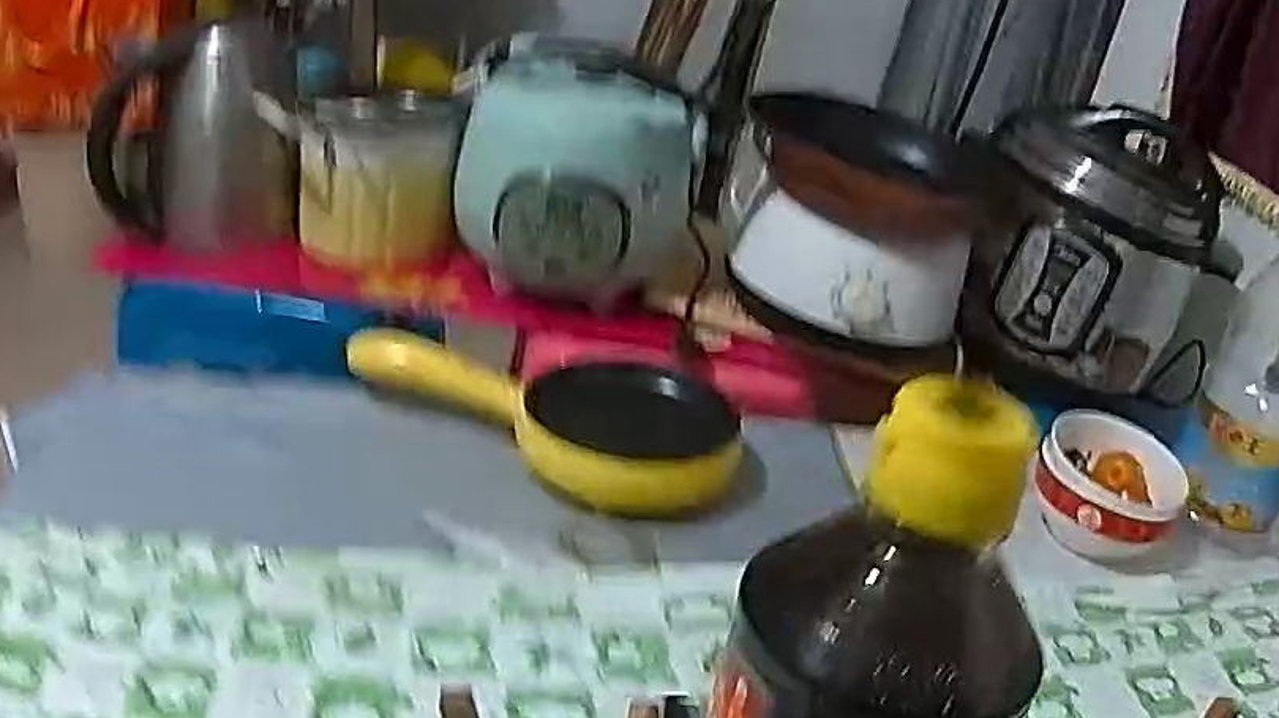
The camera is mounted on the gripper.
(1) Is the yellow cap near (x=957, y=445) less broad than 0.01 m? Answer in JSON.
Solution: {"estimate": false}
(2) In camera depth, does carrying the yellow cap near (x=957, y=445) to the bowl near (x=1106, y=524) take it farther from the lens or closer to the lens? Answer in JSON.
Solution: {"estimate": "farther"}
